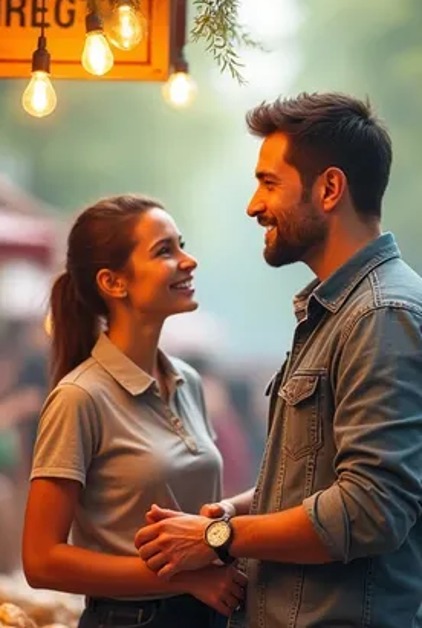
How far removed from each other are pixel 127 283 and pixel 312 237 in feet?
2.46

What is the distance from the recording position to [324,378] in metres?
3.52

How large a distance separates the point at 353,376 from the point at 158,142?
120ft

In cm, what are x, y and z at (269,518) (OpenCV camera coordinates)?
(13, 46, 339)

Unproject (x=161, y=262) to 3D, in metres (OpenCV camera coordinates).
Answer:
(-0.14, -0.14, 4.23)

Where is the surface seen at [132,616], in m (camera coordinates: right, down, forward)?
(-0.21, 0.80, 3.98)

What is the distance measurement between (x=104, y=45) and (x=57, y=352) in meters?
0.93

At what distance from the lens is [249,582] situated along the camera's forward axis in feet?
11.8

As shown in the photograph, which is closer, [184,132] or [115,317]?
[115,317]

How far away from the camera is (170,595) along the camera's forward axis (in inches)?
157

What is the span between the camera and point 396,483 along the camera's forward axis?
3.28 metres

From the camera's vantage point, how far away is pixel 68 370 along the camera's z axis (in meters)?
4.34

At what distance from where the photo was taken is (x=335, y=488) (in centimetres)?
331

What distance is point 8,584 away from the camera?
5.66 metres

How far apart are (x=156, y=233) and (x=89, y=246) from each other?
192mm

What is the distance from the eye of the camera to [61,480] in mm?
3862

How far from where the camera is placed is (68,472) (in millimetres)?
3844

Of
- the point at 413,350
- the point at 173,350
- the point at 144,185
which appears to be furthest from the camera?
the point at 144,185

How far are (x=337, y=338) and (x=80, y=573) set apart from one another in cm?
90

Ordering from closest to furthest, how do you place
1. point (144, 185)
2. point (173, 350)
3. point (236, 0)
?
point (236, 0) → point (173, 350) → point (144, 185)

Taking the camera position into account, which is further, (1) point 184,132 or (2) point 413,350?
(1) point 184,132

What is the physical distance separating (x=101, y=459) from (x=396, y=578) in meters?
0.93

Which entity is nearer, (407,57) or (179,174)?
(407,57)
